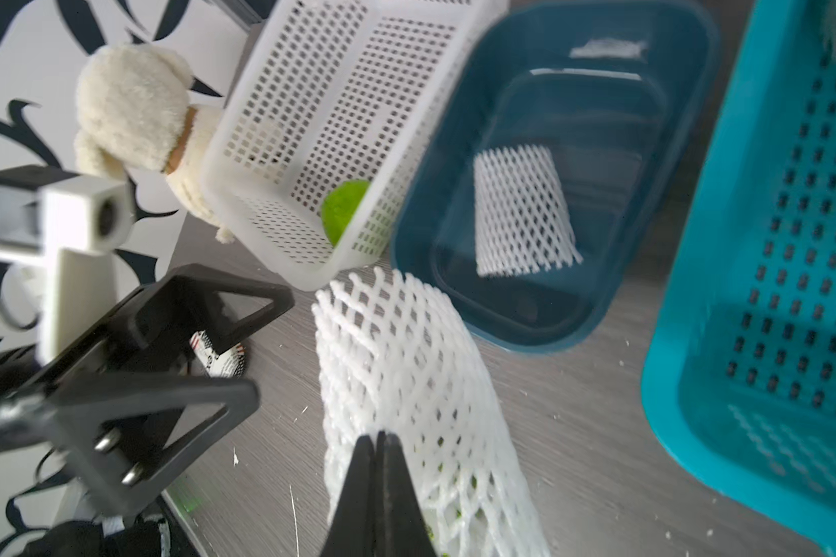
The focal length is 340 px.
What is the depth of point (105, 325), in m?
0.193
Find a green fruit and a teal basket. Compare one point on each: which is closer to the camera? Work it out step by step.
Green fruit: at (339, 207), depth ~ 32.7 cm
Teal basket: at (763, 381), depth ~ 20.3 cm
Comparison: 20.3 < 32.7
Closer: teal basket
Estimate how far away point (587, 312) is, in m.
0.257
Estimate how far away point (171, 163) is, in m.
0.410
